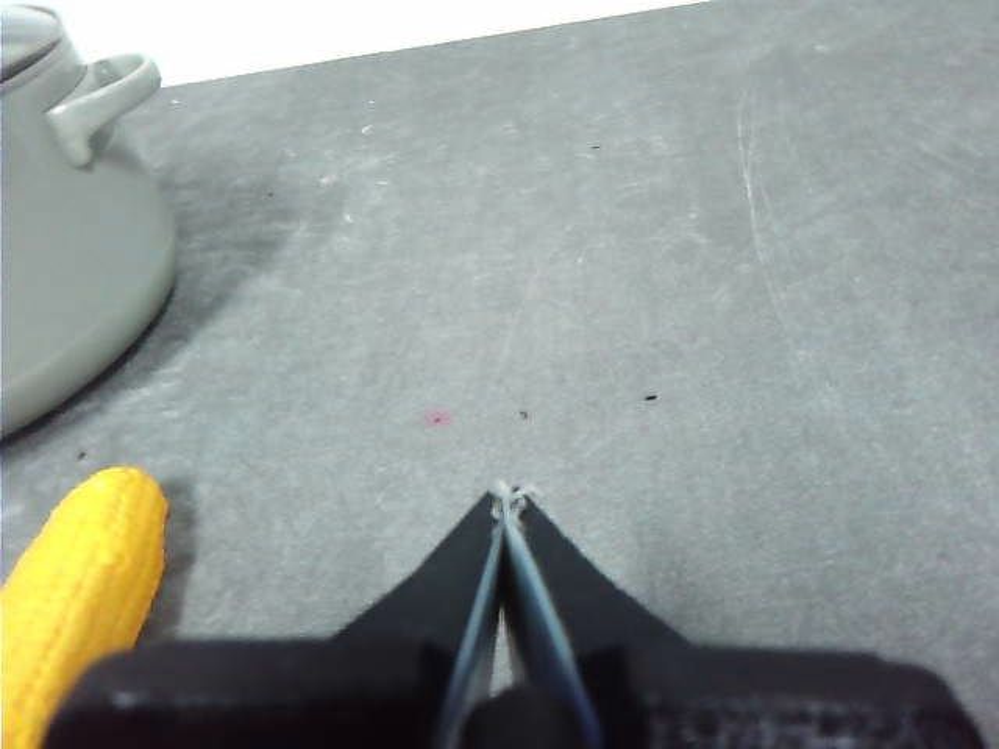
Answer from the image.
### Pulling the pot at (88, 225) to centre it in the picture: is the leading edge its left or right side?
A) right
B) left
A)

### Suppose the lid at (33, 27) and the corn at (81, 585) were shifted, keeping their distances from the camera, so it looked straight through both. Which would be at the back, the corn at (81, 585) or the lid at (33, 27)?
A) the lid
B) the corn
A)

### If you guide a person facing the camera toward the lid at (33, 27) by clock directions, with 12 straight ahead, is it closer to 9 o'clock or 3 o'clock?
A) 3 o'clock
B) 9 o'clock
A)

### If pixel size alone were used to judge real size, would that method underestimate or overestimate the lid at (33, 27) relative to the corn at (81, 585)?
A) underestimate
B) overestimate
A)

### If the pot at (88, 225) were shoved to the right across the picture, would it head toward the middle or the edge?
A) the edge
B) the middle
B)

